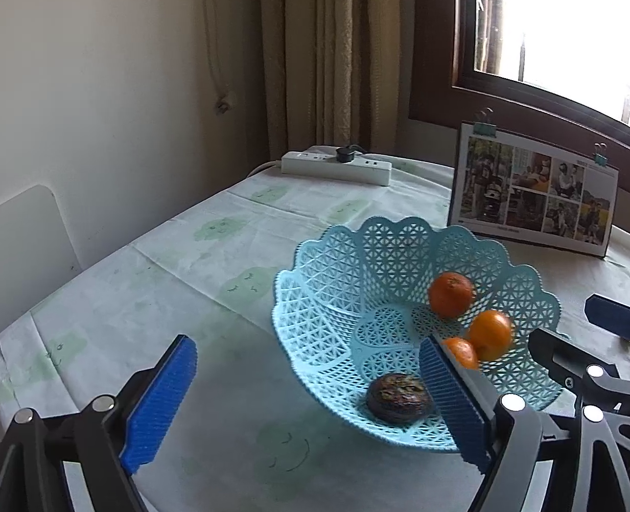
Would you say the surface at column 312, row 250 lies more than 40 centimetres from where the camera is?
(A) No (B) Yes
Answer: A
Distance from camera: which is greater, the surface at column 552, row 391 or the surface at column 279, row 270?
(A) the surface at column 279, row 270 (B) the surface at column 552, row 391
Answer: A
At what distance from the camera does the surface at column 215, row 503 appear?
(A) 25.8 centimetres (B) 12.9 centimetres
Answer: B
Who's closer to the camera, the surface at column 391, row 175 or the surface at column 422, row 38?
(A) the surface at column 391, row 175 (B) the surface at column 422, row 38
Answer: A
